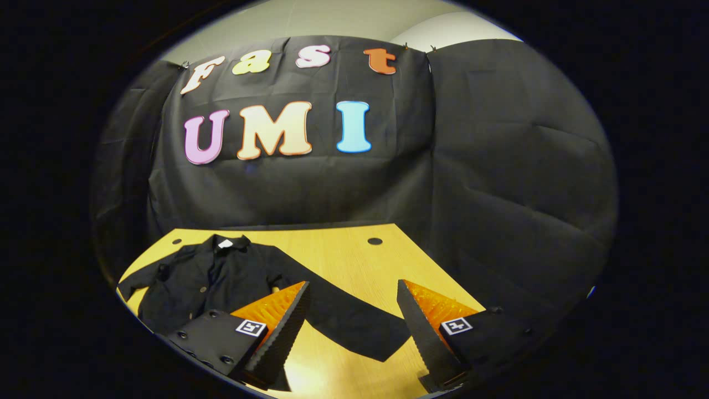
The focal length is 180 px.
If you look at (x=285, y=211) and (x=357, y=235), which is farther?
(x=285, y=211)

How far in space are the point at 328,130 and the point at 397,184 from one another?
472 millimetres

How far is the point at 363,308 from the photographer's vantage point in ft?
1.049

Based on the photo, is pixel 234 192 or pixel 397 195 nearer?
pixel 234 192

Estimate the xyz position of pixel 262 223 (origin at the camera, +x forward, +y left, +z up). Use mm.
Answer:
(824, 426, -34)

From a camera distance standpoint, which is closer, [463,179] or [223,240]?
[223,240]

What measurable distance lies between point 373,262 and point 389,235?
0.622 ft

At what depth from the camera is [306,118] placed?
73.3 cm

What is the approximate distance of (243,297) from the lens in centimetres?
30.7

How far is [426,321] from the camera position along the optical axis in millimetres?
80

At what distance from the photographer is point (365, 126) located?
2.609ft

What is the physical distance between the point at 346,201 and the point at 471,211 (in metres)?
0.618

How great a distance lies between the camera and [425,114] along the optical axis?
0.819 m

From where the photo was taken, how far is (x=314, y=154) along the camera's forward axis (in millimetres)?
786

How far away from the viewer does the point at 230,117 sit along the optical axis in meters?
0.627

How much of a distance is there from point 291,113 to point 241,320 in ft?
3.018

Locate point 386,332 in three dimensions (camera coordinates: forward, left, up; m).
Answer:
(0.255, -0.065, -0.232)

